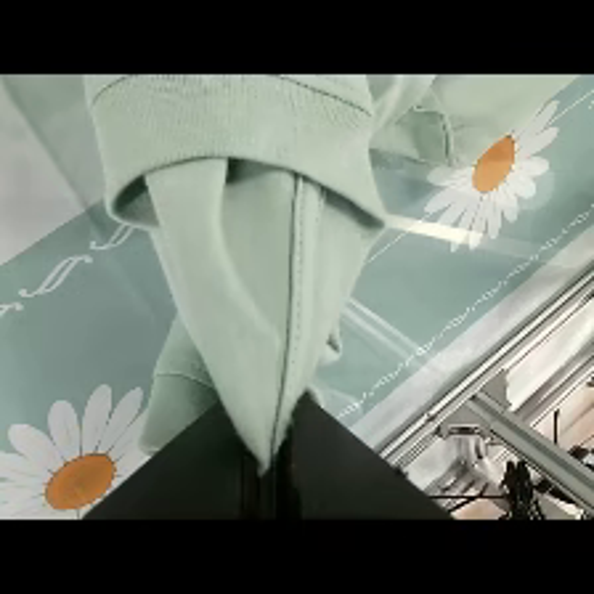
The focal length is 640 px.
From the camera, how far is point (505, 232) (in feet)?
1.486

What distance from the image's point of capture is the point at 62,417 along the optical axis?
0.309 m

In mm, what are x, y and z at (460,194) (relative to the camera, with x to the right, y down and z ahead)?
(116, -71, 402)

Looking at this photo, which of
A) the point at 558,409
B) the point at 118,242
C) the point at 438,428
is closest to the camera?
the point at 118,242

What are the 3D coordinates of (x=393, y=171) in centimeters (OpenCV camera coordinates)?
(6.5, -7.6, 35.6)

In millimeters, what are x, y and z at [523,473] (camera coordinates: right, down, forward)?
(214, 144, 552)

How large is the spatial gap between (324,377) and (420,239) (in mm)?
107

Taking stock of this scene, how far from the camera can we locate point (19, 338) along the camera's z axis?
0.275m

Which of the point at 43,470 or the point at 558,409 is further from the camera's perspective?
the point at 558,409

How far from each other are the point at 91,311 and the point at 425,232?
8.50 inches

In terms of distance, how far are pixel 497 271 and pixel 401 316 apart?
3.76 inches

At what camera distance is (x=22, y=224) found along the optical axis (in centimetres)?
25.1

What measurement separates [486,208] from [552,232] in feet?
0.323

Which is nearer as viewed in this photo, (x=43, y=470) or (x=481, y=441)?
(x=43, y=470)

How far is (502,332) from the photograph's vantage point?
0.525m

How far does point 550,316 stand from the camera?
0.547 metres

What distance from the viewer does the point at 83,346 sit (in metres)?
0.295

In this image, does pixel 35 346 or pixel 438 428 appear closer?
pixel 35 346

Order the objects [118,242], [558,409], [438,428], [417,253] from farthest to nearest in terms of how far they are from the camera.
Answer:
[558,409]
[438,428]
[417,253]
[118,242]

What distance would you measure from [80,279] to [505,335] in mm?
375

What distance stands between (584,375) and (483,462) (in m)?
0.153

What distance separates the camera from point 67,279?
0.274 metres

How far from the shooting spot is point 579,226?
510 mm
